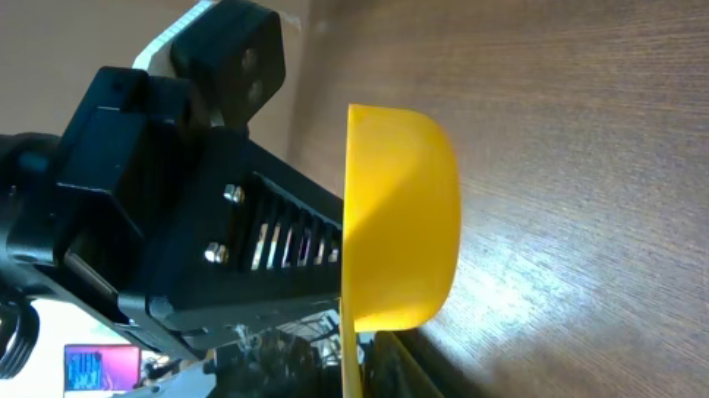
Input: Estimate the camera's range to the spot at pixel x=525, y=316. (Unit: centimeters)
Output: about 31.1 centimeters
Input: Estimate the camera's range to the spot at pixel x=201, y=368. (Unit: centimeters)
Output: about 32.2 centimeters
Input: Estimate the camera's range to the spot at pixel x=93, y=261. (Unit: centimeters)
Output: about 12.3 centimeters
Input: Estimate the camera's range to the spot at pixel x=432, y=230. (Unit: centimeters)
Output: about 11.0 centimeters
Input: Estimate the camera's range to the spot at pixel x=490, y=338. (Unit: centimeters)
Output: about 33.9 centimeters
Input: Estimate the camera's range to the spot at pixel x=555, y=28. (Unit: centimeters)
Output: about 30.5 centimeters
